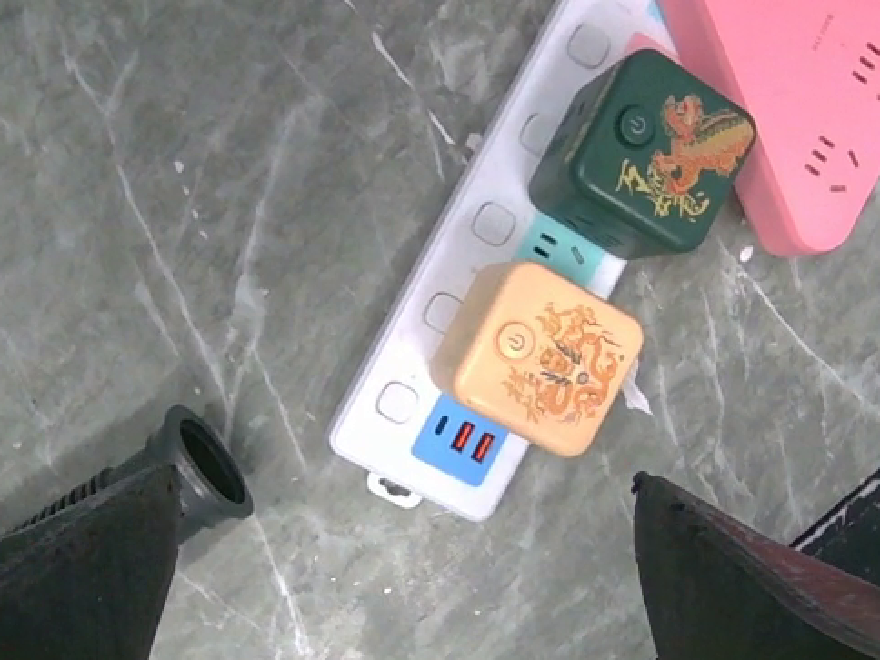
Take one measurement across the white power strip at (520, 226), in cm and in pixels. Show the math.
True size ≈ 7.8 cm
Edges: (455, 191), (617, 278)
Apparent size = √((617 − 455)² + (278 − 191)²) = 184 px
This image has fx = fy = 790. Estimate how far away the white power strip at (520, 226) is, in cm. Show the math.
Depth = focal length × true size / apparent size = 790 × 7.8 / 184 = 33.5 cm
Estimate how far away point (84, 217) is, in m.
0.33
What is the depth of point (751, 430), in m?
0.39
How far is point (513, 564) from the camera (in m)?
0.38
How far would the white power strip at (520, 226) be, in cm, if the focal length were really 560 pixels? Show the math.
Depth = focal length × true size / apparent size = 560 × 7.8 / 184 = 23.7 cm
